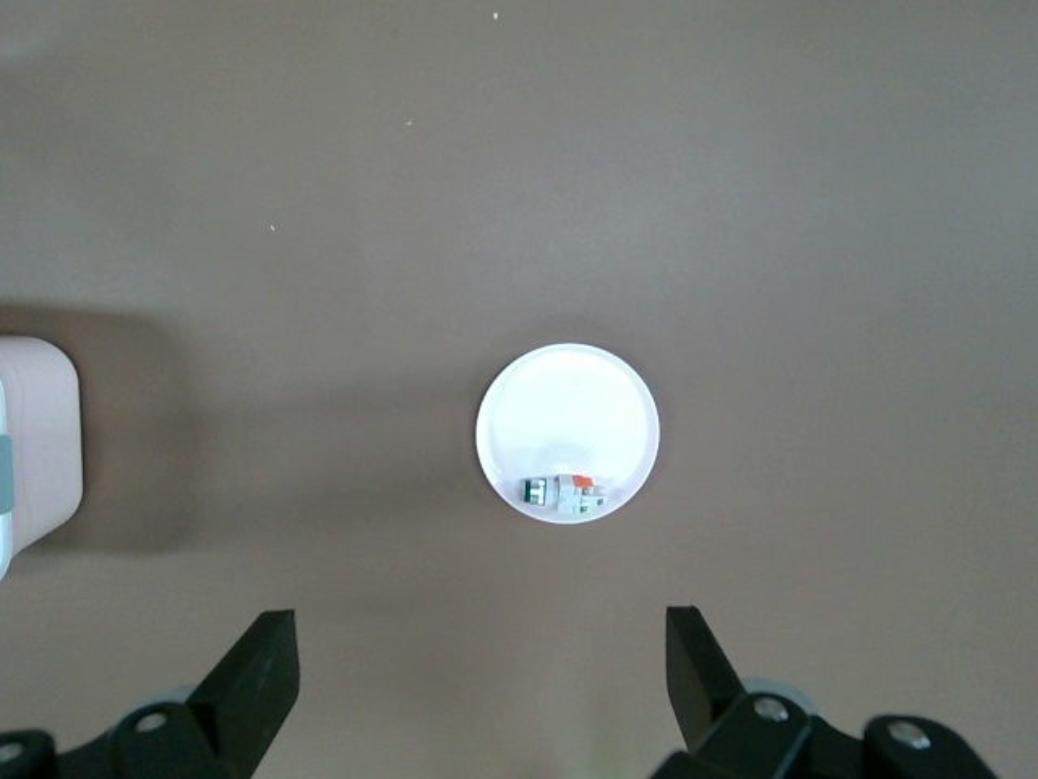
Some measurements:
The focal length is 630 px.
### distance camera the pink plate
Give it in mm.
645 mm.

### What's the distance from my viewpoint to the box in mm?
537 mm.

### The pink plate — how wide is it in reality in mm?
186 mm.

